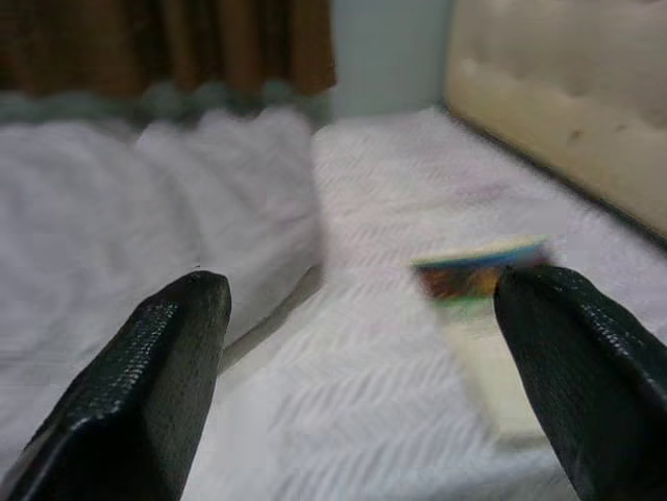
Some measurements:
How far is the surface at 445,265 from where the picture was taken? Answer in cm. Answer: 59.5
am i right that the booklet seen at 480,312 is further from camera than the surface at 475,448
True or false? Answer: True
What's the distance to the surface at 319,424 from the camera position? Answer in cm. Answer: 40.1
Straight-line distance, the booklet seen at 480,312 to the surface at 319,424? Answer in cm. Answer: 24.3
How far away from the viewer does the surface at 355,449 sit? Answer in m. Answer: 0.385
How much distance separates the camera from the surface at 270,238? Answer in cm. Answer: 56.3
